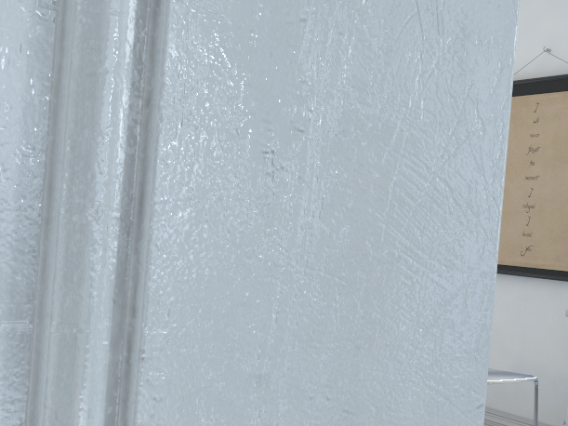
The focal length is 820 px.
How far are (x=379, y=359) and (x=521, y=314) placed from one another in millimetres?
4646

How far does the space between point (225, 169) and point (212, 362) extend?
1.8 inches

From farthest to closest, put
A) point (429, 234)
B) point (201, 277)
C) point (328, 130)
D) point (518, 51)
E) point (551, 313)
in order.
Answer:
point (518, 51) → point (551, 313) → point (429, 234) → point (328, 130) → point (201, 277)

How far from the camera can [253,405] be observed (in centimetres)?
21

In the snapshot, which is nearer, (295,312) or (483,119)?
(295,312)

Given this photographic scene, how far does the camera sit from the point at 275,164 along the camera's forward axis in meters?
0.21

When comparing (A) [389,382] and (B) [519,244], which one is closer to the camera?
(A) [389,382]

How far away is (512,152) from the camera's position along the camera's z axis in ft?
15.6

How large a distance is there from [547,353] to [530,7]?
201 centimetres

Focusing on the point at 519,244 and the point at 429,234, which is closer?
the point at 429,234

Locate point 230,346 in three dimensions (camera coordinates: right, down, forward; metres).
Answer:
(-0.01, 0.03, 0.20)

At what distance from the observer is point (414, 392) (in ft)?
0.79

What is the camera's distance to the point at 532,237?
15.1 feet

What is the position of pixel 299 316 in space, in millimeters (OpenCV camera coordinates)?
(4, 27, 215)

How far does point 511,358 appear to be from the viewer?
468 cm

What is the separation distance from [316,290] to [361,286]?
15 mm

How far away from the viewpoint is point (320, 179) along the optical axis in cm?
22

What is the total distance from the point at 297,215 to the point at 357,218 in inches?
0.8

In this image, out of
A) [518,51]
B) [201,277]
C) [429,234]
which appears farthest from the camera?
[518,51]

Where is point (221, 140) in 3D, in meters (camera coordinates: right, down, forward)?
(-0.01, -0.02, 0.20)

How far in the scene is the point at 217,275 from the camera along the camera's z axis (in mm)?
202

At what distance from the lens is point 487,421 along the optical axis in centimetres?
472

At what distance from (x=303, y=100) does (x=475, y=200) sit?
71 mm
